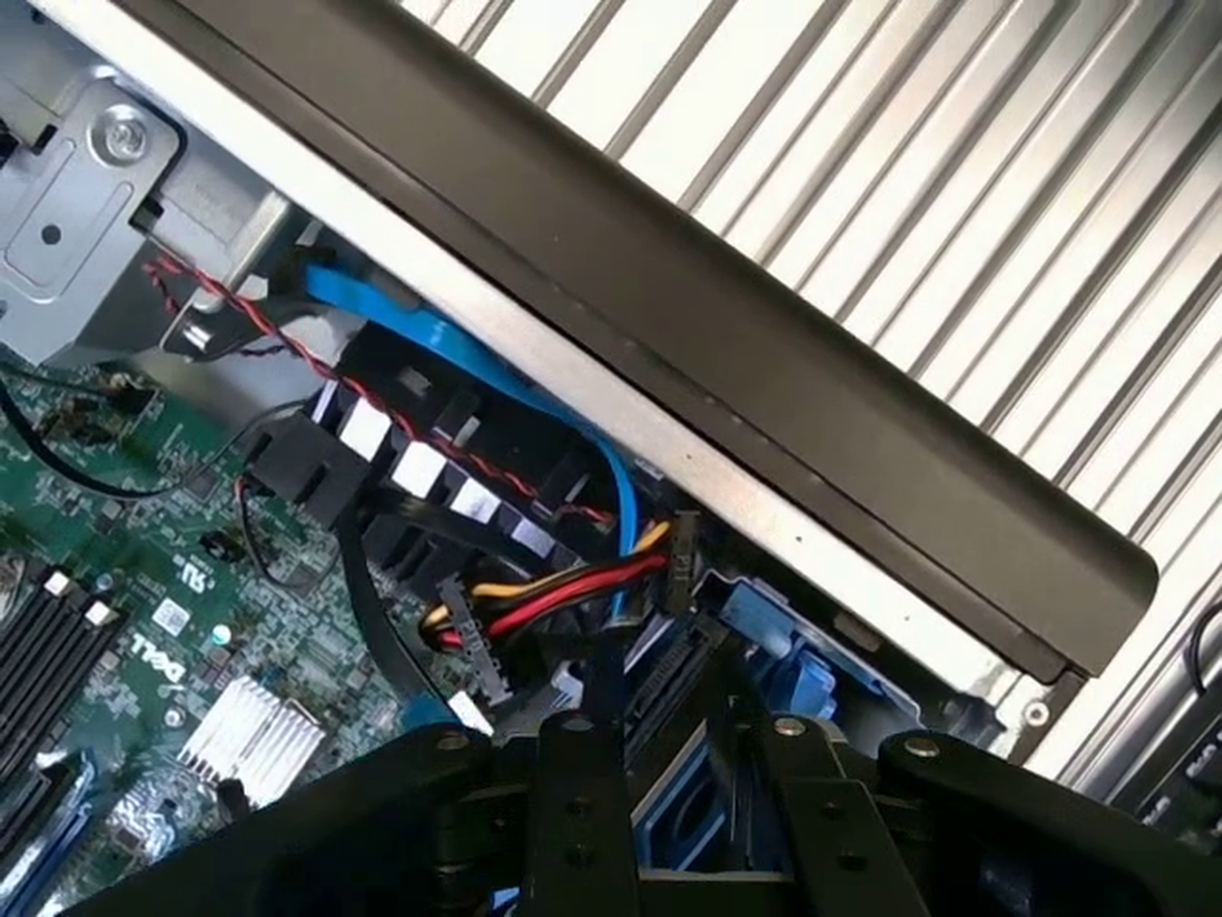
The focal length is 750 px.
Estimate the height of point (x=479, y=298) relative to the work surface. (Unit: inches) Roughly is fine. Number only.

7

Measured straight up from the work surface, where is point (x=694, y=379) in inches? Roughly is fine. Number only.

7

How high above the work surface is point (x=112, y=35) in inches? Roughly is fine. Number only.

7

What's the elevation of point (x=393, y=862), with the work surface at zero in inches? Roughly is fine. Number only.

10

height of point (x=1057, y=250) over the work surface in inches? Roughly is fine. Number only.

0

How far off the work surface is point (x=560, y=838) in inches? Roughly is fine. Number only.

10

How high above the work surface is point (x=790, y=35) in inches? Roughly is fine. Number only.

0

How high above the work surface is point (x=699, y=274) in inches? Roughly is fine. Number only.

7

